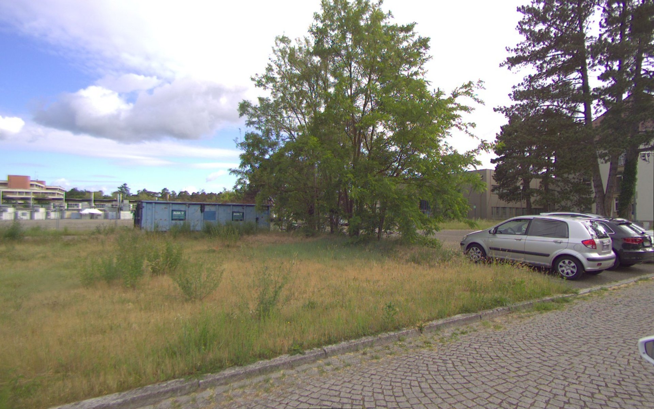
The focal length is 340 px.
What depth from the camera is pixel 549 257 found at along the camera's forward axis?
8598mm

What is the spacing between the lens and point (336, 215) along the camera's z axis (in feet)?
53.1

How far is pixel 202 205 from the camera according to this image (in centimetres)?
1725

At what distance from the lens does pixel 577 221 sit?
8.21 m

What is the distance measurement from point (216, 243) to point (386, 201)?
21.8 feet

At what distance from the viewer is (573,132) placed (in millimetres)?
20989

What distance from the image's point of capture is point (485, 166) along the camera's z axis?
63808mm

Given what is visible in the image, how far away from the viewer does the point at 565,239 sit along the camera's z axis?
8234 millimetres

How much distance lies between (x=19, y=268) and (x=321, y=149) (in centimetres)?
957

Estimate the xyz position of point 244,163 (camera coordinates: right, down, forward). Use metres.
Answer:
(-4.03, -1.98, 15.98)

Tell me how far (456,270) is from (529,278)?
5.21 feet

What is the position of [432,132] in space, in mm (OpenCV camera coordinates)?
(3365, -2338, 10920)

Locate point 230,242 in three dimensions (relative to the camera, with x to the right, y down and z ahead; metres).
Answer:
(-3.69, 1.29, 12.51)

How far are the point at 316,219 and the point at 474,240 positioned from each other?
695 centimetres

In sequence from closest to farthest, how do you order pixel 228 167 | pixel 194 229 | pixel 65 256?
pixel 65 256 → pixel 194 229 → pixel 228 167

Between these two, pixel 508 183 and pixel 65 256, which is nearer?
pixel 65 256

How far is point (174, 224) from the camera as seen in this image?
53.9ft

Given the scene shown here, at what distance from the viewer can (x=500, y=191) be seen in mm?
50912

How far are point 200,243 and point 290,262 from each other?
5.75 m

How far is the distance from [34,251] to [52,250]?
0.45m

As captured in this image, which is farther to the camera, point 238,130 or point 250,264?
point 238,130

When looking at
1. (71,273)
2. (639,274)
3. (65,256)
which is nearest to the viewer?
(71,273)
